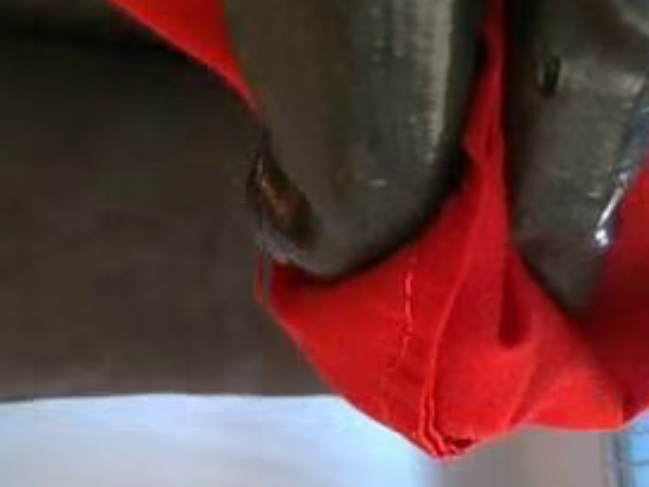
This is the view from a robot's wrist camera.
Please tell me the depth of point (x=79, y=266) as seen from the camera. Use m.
0.534
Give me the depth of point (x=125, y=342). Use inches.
22.2
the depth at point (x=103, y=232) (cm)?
53.9
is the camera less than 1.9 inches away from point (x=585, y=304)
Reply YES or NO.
NO
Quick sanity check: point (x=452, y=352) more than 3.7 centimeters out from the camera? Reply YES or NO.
YES
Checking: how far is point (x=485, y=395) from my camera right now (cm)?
8.0
